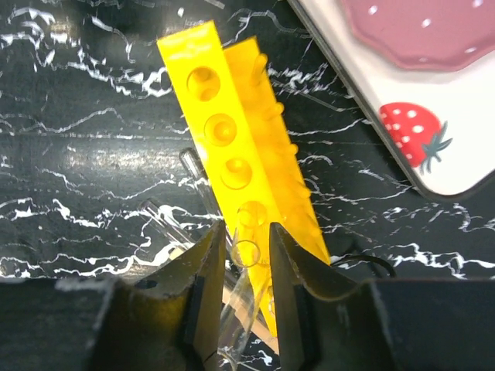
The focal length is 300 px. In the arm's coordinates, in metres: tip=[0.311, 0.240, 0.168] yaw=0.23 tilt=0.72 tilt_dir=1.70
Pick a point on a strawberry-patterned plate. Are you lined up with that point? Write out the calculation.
Strawberry-patterned plate: pixel (431, 116)
Where the gripper would land if lowered straight down: (240, 202)
Gap right in the image ≈ 0.196 m
Gap up in the image ≈ 0.067 m
Image right, in the arm's axes = (cos(yaw), sin(yaw)) = (cos(0.23), sin(0.23)) = (0.974, 0.228)
Image up, in the arm's axes = (-sin(yaw), cos(yaw)) = (-0.228, 0.974)
Move = gap right × image right + gap up × image up = 0.196 × (0.974, 0.228) + 0.067 × (-0.228, 0.974) = (0.176, 0.110) m
Target = tip + move = (0.311, 0.240) + (0.176, 0.110) = (0.487, 0.350) m
Length of the move = √(0.176² + 0.110²) = 0.208 m
Lined up (within 0.02 m)? 0.208 ≥ 0.02, so no
